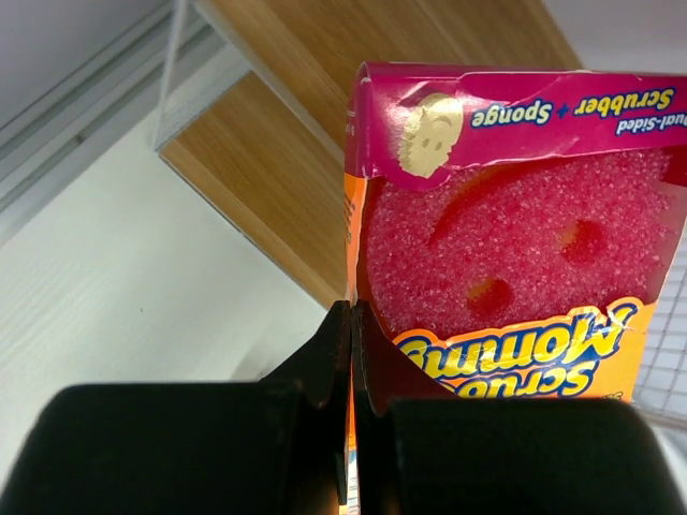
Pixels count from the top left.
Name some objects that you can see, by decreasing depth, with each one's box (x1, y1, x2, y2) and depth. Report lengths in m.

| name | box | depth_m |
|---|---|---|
| wooden shelf | [162, 73, 346, 306] | 0.414 |
| wooden shelf | [200, 0, 580, 148] | 0.190 |

